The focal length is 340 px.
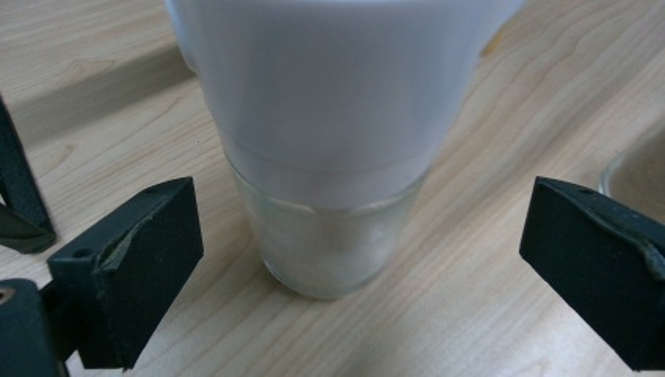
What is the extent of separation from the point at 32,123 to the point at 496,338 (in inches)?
8.68

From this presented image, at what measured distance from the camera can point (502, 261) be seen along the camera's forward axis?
0.134 metres

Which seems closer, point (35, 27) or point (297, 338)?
point (297, 338)

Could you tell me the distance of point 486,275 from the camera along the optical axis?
0.131m

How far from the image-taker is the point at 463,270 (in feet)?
0.433

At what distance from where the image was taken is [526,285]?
0.129 meters

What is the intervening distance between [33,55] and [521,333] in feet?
0.892

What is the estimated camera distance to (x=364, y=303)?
0.124m

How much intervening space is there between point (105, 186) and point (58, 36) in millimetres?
121

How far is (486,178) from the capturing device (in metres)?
0.157

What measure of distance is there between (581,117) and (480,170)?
7.3 centimetres

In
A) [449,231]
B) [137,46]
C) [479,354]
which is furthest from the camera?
[137,46]

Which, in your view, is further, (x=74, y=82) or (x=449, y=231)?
(x=74, y=82)

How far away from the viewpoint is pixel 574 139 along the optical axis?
171 millimetres

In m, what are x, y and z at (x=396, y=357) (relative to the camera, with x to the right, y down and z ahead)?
(0.021, 0.057, 0.114)

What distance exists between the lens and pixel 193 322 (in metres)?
0.118

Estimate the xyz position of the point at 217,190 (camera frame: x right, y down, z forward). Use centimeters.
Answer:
(-5.0, 0.1, 14.7)

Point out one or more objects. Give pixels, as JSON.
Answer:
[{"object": "upright white-lidded jar", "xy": [330, 148]}]
